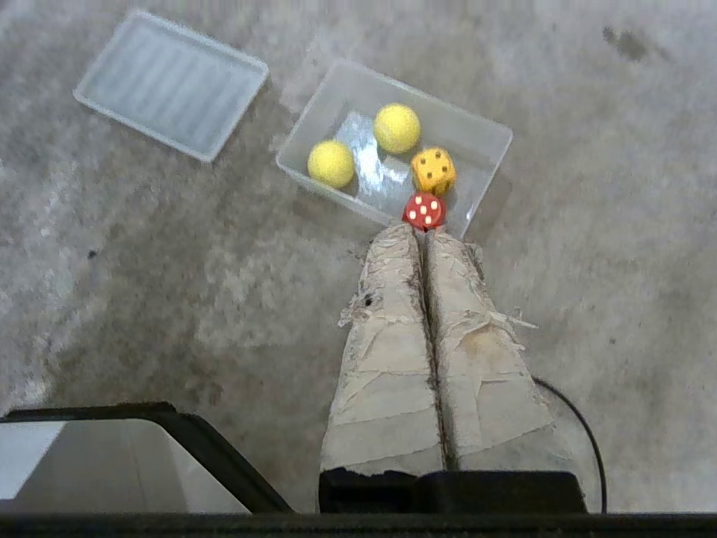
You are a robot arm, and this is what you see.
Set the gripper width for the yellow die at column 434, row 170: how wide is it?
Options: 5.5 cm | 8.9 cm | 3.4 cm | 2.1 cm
5.5 cm

